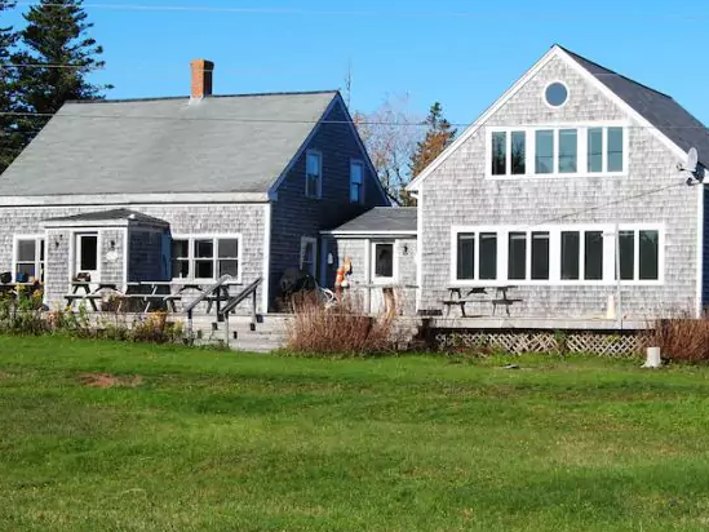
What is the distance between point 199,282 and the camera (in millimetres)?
34965

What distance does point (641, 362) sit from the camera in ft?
83.0

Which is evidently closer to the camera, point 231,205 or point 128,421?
point 128,421

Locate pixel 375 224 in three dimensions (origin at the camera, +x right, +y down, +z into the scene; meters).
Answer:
(0.58, -1.17, 36.67)

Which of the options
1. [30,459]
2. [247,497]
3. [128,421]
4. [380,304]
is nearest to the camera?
[247,497]

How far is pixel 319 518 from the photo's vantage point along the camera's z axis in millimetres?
10404

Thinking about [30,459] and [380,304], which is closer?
[30,459]

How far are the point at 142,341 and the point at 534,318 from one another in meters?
8.18

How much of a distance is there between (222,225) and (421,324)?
31.8 feet

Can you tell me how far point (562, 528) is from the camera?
10.0 metres

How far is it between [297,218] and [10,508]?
25.4 meters

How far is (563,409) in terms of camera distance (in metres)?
17.8

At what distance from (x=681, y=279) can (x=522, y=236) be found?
4.06m

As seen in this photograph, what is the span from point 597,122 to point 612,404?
46.6 ft

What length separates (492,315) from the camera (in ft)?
104

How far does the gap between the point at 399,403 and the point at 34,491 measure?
24.2 feet

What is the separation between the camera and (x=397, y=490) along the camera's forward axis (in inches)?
460

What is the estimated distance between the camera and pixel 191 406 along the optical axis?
17785 mm

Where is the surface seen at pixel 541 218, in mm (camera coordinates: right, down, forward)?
(4534, -1142, 31660)

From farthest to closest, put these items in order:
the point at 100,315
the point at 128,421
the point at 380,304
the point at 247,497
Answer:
the point at 380,304 → the point at 100,315 → the point at 128,421 → the point at 247,497

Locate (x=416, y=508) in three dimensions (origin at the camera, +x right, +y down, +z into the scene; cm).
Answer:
(52, 203, 1096)

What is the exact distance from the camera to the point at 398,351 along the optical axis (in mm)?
26393

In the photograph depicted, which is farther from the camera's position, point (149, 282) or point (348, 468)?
point (149, 282)
